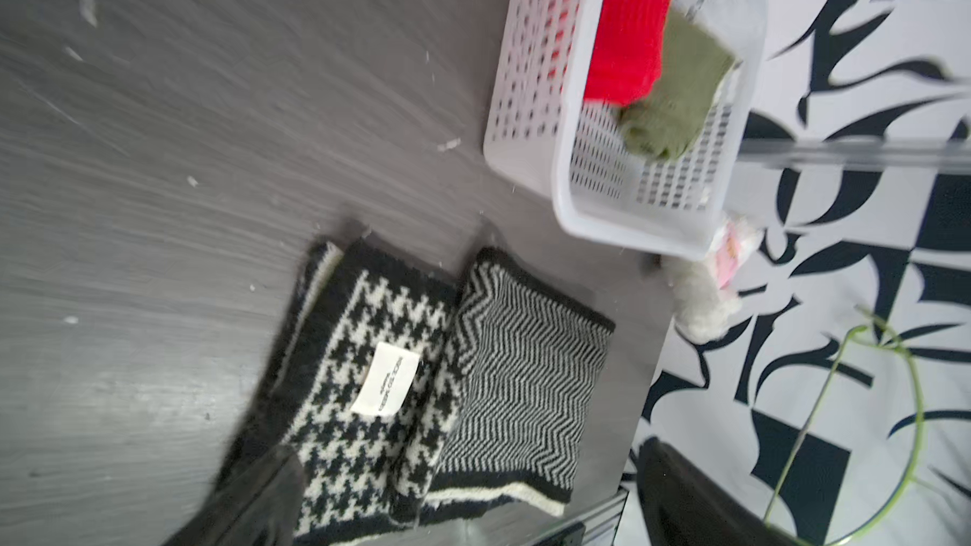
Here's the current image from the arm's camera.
Prompt: Using the camera on the wrist, should the hand be nudged up or down to point right at the white basket located at (560, 208)?
Response: up

Prompt: Would you say the white basket located at (560, 208) is left or right of the gripper?
Response: right

Prompt: How far forward, along the gripper's axis, is the white basket located at (560, 208) from the tips of the jaws in inches? Just the number.
Response: 5.1

